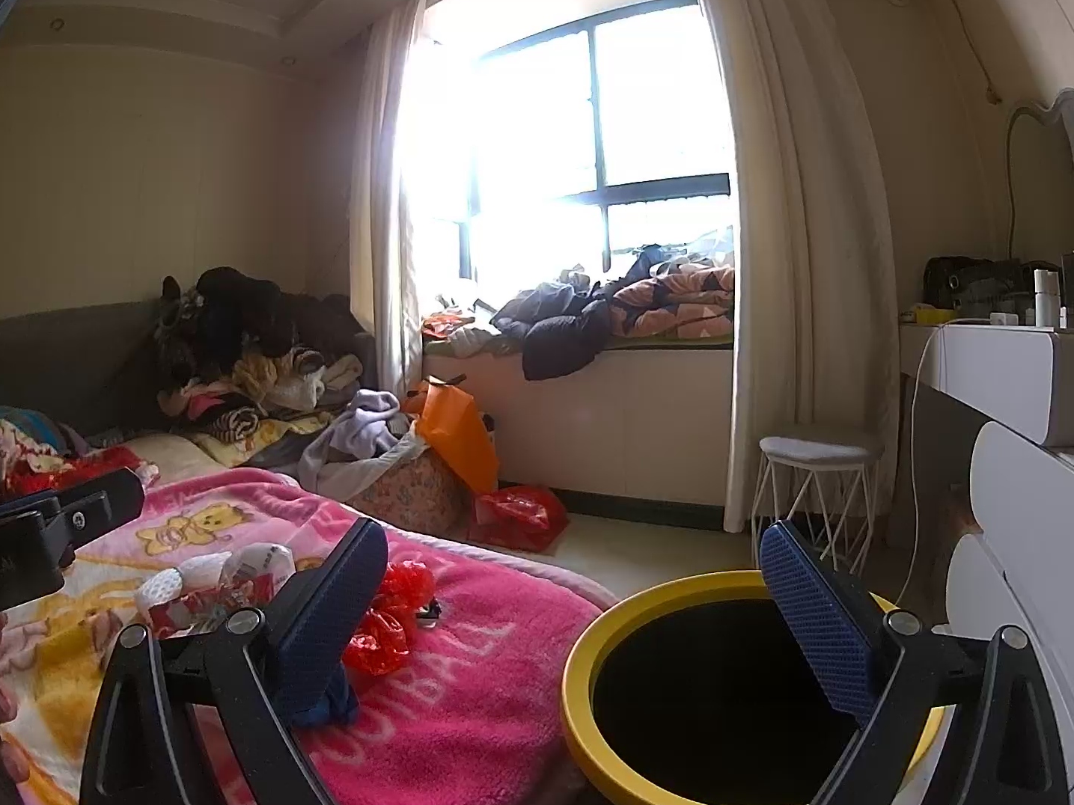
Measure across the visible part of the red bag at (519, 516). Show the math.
Actual size ~ 34.6 cm
Opposite edges: (473, 508), (566, 524)
Size in the image = sqrt((566 - 473)**2 + (524 - 508)**2) = 94 px
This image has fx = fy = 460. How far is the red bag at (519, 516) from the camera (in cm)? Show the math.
Depth = focal length * actual size / size in the image = 460 * 34.6 / 94 = 169.3 cm
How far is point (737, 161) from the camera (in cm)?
111.7
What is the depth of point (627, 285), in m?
1.640
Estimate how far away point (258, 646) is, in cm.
6.1
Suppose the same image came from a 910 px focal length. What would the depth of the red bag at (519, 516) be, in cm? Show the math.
Depth = focal length * actual size / size in the image = 910 * 34.6 / 94 = 335.0 cm
